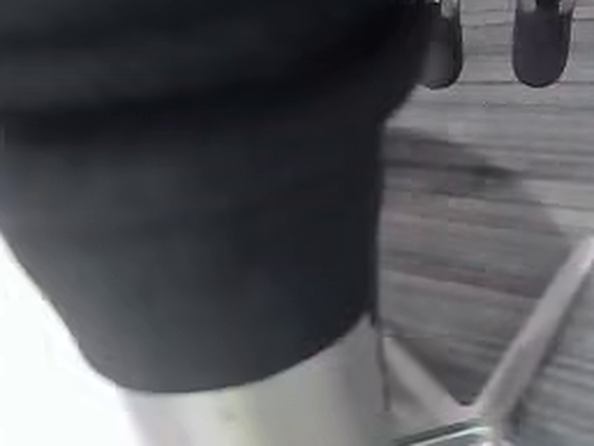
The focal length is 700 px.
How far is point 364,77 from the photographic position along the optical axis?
5.7 centimetres

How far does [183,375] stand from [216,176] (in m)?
0.019

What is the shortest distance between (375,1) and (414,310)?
0.742 metres

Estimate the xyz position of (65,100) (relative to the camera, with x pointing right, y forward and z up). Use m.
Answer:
(-0.016, 0.054, 0.009)

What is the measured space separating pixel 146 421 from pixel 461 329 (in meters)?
0.695

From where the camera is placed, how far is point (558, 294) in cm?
63.0

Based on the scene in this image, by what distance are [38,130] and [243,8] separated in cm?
1.7

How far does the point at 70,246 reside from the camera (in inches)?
2.25

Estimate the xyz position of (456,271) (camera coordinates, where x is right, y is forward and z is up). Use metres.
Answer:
(0.173, 0.740, -0.052)

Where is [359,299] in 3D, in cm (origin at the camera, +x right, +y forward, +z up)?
(0.6, 6.5, -0.7)

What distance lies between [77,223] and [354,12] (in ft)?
0.086

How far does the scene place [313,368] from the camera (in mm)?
64

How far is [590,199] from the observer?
63.0 centimetres

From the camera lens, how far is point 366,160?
0.198 ft

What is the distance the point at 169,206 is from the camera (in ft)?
0.177

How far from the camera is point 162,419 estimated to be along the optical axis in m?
0.066

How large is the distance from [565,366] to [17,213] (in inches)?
25.89

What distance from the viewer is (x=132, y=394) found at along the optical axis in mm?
66
